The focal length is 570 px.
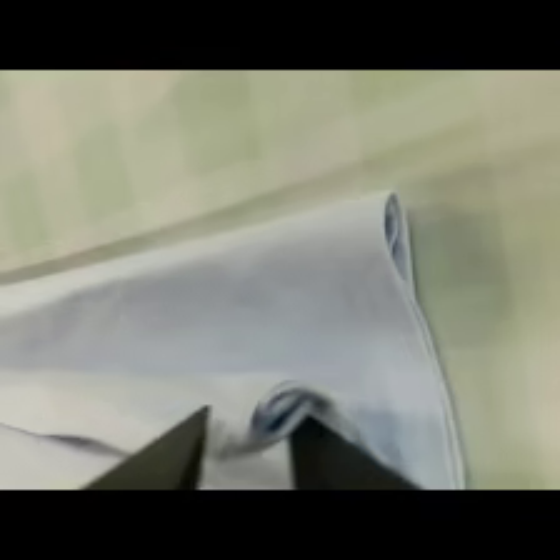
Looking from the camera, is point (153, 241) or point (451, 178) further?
point (153, 241)

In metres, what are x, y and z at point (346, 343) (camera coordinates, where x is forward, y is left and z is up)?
(0.197, -0.035, -0.011)

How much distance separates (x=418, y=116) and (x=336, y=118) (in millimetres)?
30

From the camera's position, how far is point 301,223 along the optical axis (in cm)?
19.7

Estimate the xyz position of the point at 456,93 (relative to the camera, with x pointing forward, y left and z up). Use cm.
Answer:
(17.4, -6.5, 6.6)

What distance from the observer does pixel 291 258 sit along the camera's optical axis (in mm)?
199

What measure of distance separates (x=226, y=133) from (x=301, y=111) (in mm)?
37

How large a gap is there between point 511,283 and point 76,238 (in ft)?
0.752

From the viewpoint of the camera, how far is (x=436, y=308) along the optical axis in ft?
0.634

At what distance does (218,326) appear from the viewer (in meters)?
0.223

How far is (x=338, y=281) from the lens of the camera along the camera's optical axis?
0.192 meters

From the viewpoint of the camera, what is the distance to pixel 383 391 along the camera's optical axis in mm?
194

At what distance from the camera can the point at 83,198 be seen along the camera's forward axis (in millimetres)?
307

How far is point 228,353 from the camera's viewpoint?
223 mm

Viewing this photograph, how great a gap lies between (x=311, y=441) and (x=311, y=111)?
11.8cm

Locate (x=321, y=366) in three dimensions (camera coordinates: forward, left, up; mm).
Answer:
(203, -28, -20)

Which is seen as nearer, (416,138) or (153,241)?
(416,138)

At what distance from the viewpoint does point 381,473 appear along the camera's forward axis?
14.0 centimetres

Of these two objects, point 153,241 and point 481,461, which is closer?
point 481,461

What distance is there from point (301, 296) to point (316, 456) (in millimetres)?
65
